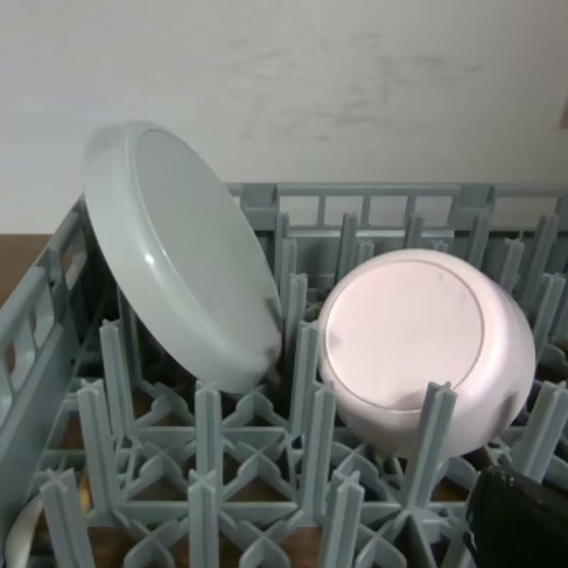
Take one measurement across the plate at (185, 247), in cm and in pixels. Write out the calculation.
Actual span ≈ 16.4 cm
Opposite edges: (110, 128), (258, 381)
Apparent span = √((258 − 110)² + (381 − 128)²) = 293 px
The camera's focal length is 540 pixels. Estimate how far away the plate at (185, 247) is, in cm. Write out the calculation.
Distance = focal length × actual span / apparent span = 540 × 16.4 / 293 = 30.2 cm
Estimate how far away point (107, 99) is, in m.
0.570
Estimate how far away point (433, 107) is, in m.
0.576
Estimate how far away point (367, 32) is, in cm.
54.1
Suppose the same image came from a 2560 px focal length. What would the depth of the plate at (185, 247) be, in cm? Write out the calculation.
Distance = focal length × actual span / apparent span = 2560 × 16.4 / 293 = 143.3 cm
